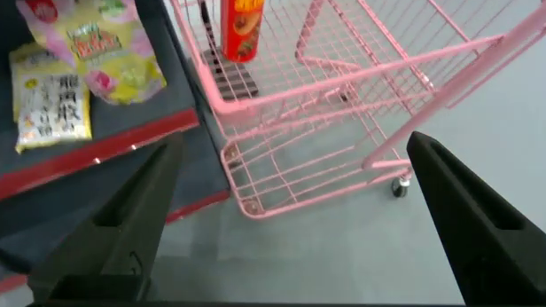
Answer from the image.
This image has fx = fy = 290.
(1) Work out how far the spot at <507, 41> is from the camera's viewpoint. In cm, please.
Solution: 37.3
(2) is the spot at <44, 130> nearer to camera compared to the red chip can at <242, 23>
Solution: No.
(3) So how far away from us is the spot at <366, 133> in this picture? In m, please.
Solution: 1.126
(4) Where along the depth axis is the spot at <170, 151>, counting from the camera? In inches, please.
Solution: 4.3
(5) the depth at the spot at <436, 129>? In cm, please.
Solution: 125.3
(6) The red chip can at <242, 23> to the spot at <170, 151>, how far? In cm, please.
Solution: 39.4
